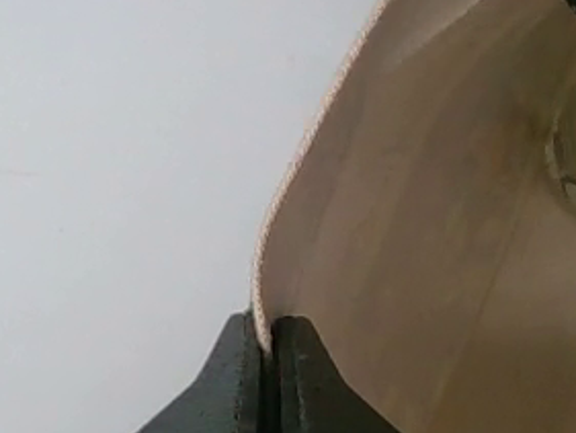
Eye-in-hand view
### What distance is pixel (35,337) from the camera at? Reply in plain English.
The camera is 390 mm from pixel (35,337).

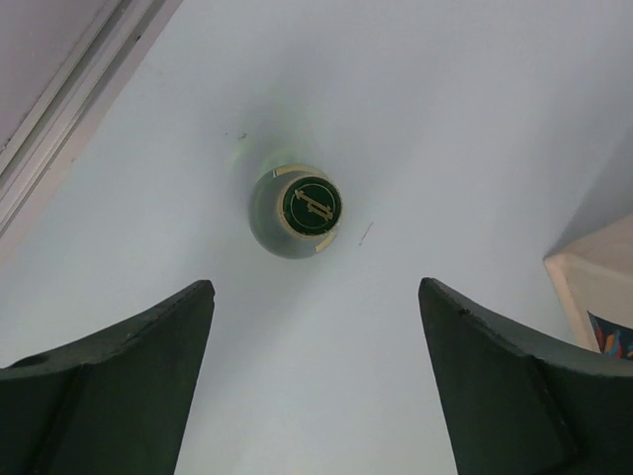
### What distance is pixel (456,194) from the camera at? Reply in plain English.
The camera is 363 mm from pixel (456,194).

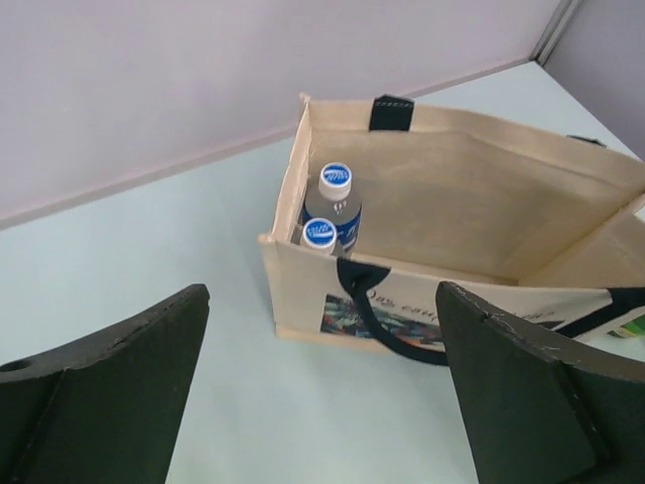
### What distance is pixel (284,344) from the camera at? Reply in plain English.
The camera is 498 mm from pixel (284,344).

